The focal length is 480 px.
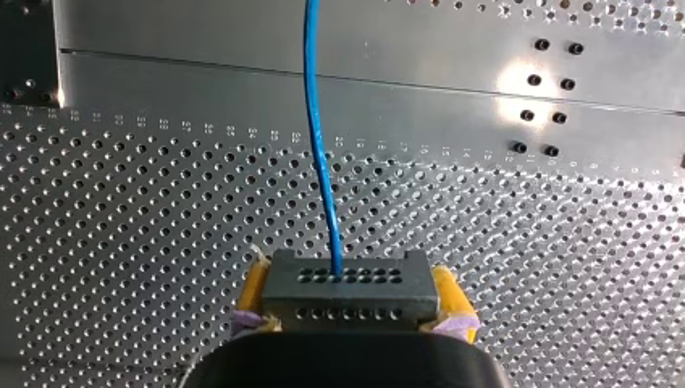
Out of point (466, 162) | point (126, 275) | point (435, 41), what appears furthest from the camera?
point (126, 275)

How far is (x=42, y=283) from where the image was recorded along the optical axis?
48.9 cm

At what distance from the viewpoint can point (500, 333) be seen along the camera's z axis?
513 millimetres

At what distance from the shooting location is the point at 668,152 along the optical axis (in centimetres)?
45.3

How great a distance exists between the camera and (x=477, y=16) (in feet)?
1.363

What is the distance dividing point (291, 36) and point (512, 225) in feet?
0.895

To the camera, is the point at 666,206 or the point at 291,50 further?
the point at 666,206

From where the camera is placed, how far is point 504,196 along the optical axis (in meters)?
0.465

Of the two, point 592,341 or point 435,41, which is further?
point 592,341

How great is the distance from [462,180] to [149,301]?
0.337 metres

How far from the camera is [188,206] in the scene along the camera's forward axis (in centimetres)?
46.5

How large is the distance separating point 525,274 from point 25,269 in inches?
19.68

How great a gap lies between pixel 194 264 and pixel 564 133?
0.374m

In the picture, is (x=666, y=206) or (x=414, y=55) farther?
(x=666, y=206)

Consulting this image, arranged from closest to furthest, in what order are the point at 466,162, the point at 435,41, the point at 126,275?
the point at 435,41 < the point at 466,162 < the point at 126,275

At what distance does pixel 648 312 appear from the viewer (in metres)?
0.508

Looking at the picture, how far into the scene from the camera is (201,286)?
492mm

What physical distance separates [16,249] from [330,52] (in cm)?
35.9

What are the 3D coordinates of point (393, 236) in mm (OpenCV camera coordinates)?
(48, 29, 478)

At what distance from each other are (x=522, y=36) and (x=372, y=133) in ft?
0.500

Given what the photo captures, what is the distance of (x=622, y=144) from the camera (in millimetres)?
451

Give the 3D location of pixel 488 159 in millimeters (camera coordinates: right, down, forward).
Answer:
(134, -45, 454)

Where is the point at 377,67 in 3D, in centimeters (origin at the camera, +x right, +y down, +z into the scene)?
(2.9, -12.3, 42.7)
